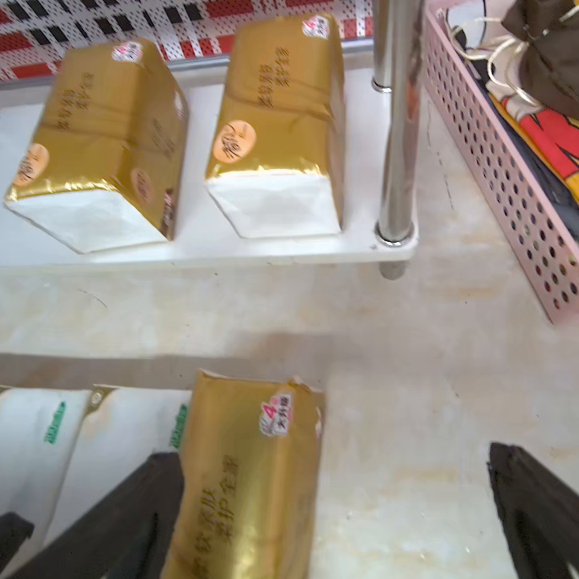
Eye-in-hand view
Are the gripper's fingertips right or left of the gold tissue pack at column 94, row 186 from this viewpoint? Right.
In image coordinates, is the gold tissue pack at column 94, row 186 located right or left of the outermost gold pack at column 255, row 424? Left.
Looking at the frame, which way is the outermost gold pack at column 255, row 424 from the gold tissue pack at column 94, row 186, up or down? Down.
